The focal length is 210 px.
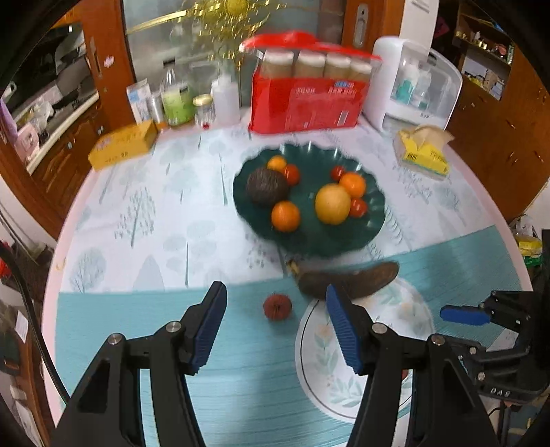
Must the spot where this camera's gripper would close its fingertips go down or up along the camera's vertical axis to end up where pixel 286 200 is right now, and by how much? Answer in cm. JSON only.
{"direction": "up", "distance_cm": 8.1}

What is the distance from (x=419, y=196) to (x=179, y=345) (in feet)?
1.49

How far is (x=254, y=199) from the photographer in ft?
0.92

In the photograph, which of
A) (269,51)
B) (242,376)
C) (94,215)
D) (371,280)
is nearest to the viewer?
(242,376)

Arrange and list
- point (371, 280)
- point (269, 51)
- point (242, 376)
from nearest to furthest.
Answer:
point (242, 376)
point (371, 280)
point (269, 51)

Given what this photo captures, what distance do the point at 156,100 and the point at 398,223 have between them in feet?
1.97

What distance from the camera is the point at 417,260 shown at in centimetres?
27.6

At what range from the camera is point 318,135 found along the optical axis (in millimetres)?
451

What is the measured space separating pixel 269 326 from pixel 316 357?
0.07 metres

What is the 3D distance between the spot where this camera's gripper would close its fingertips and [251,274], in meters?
0.14

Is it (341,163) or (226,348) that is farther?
(341,163)

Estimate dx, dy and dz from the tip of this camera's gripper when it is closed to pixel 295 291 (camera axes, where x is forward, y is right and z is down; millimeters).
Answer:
(120, 26, 37)

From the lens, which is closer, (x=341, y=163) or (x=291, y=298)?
(x=291, y=298)

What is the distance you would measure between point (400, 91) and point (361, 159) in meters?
0.32

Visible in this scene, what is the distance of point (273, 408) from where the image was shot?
17.2 centimetres

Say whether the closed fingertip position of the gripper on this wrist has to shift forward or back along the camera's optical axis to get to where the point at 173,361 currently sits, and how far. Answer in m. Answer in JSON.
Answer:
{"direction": "back", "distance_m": 0.074}

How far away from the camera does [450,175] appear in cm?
41.3

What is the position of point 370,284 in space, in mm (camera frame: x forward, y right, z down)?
(225, 113, 61)

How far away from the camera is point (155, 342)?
2.49 inches

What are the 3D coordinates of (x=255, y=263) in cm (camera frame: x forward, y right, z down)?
(27.0, -2.3, 4.0)

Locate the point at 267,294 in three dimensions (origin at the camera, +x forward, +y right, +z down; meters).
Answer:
(0.247, -0.008, 0.074)

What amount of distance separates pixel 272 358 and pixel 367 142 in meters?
0.49

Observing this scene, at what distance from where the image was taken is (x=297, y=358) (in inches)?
8.10

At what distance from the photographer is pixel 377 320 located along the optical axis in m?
0.23

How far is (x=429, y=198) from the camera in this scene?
1.157 ft

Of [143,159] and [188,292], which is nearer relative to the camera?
[188,292]

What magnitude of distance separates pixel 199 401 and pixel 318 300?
18.9cm
